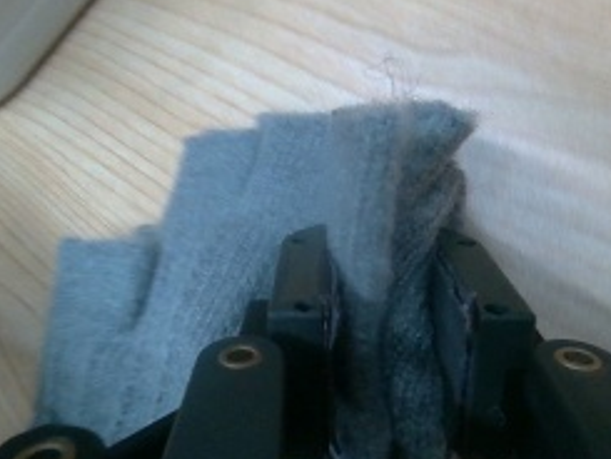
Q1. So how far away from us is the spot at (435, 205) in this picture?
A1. 9.7 centimeters.

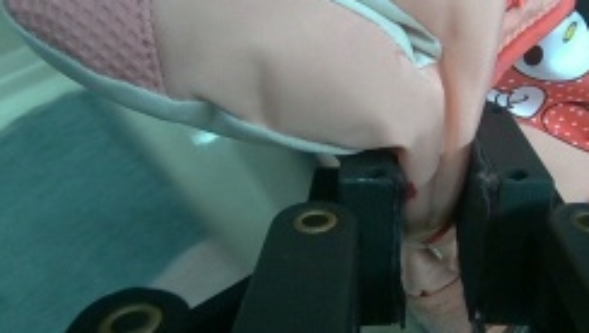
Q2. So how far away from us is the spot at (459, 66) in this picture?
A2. 7.4 centimeters.

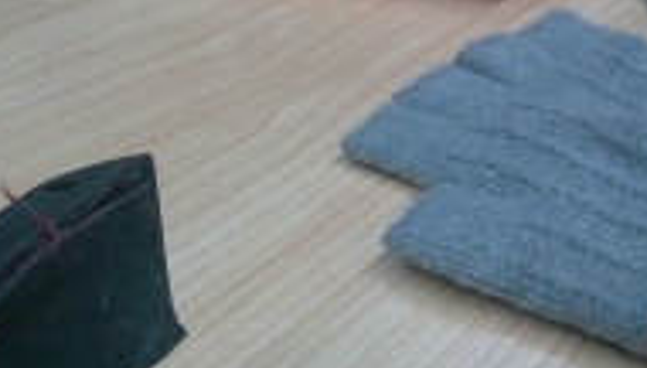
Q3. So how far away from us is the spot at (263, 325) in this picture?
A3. 17.2 centimeters.

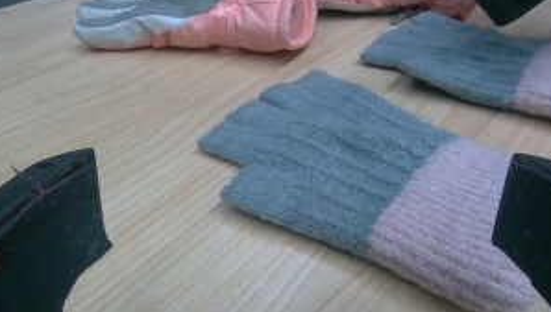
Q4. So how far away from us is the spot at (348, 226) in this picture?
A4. 15.4 centimeters.

